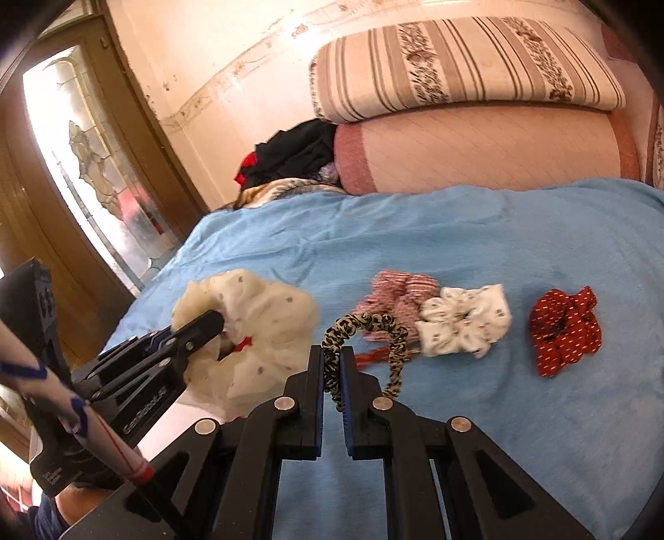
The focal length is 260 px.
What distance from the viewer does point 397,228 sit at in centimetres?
39.3

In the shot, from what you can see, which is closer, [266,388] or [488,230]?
[266,388]

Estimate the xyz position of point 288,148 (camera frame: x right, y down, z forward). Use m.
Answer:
(-0.123, -0.437, 0.709)

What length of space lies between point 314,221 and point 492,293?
1.390ft

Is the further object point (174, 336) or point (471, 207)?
point (471, 207)

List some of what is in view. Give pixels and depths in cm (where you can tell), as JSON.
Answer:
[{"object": "white scrunchie", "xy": [465, 320], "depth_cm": 20.4}, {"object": "cream scrunchie", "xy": [257, 332], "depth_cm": 16.4}, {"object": "blue blanket", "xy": [457, 232], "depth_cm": 33.1}, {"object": "thin leopard-print scrunchie", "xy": [374, 328]}]

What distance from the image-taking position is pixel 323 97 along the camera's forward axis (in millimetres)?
456

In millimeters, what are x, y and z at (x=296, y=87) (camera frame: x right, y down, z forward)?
(-109, -705, 692)

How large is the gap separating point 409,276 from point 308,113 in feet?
2.606

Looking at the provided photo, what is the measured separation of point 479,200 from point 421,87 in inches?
9.57

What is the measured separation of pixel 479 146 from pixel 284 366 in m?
0.530

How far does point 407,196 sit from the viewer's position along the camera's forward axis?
1.630ft

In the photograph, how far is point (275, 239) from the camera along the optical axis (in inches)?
21.08

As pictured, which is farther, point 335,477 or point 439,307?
point 439,307

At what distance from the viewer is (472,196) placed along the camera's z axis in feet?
1.319

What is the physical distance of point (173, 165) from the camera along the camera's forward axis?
998 millimetres

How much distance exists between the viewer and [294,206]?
24.02 inches

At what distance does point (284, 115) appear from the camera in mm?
796
